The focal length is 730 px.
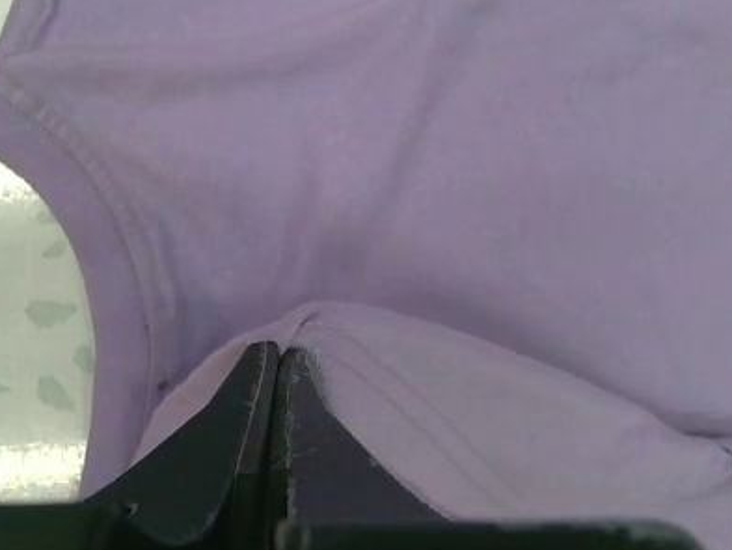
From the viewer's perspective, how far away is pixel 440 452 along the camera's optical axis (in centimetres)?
27.6

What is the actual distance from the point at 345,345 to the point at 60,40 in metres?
0.146

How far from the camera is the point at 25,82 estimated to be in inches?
9.33

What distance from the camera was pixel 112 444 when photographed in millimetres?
256

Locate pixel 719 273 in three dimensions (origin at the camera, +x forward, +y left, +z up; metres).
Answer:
(0.295, -0.139, 0.001)

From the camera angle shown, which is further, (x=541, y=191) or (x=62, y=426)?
(x=541, y=191)

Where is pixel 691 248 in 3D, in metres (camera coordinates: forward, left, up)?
(0.292, -0.127, 0.010)

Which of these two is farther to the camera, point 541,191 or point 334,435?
point 541,191

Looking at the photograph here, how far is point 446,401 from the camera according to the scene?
274mm

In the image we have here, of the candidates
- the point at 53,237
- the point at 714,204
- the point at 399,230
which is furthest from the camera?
the point at 714,204

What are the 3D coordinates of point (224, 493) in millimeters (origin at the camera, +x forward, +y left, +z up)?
(77, 15, -23)

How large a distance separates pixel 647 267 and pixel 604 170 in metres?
0.042

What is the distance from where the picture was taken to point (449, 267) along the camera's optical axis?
274mm

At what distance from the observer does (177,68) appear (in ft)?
0.816

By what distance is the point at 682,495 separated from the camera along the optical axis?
297 millimetres

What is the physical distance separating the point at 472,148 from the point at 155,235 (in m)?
0.120

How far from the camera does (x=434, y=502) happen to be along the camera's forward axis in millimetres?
276

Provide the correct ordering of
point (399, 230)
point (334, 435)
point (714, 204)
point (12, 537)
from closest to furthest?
1. point (12, 537)
2. point (334, 435)
3. point (399, 230)
4. point (714, 204)

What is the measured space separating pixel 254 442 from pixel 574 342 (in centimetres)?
21.3

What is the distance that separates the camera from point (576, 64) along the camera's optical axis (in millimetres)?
276

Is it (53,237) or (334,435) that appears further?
(53,237)

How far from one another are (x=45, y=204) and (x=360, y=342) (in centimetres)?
12.1

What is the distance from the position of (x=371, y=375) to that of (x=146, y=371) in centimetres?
8.1
